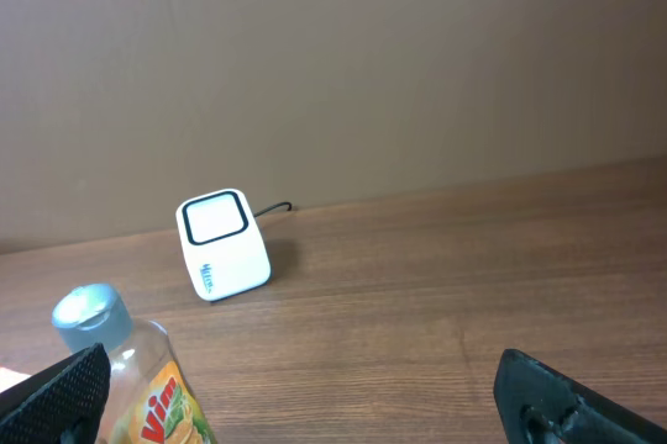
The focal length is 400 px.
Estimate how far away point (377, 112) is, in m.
0.569
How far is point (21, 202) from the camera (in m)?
0.693
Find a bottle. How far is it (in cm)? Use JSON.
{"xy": [151, 412], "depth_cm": 20.6}
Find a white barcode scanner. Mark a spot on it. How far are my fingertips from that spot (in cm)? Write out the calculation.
Where the fingertips would meet: at (301, 367), depth ≈ 9.5 cm
White barcode scanner: at (225, 254), depth ≈ 44.7 cm
Ahead = object depth − fingertip depth = 44.7 − 9.5 = 35.2 cm
Right of the fingertips ≈ -8.5 cm
Down from the fingertips ≈ 0.3 cm
Straight-line distance = √(ahead² + right² + down²) = √(35.2² + (-8.5)² + 0.3²) = 36.2 cm
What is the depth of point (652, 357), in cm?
28.8
